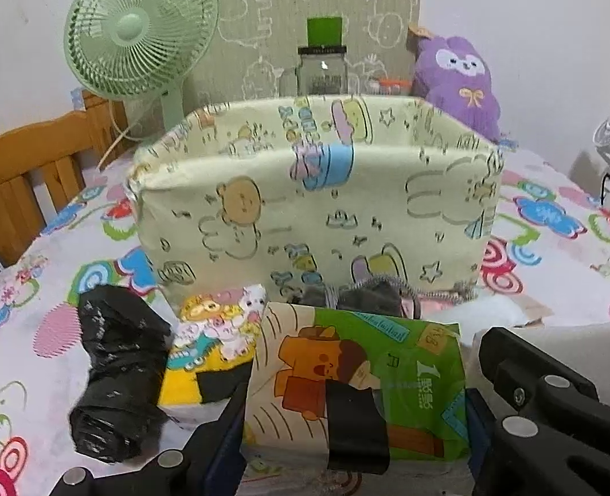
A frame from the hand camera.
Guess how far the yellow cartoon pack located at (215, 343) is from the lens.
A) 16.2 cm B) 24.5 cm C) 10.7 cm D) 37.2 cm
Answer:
A
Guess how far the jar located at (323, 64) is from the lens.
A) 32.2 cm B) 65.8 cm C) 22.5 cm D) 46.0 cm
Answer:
D
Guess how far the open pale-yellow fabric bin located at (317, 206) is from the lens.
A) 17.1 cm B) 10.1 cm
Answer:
A
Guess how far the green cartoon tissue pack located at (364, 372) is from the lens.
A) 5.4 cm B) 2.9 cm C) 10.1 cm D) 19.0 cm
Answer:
C
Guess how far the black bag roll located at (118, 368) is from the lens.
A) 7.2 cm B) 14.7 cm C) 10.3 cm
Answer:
B
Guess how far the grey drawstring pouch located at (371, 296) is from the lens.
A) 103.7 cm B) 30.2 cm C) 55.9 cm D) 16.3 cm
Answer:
D
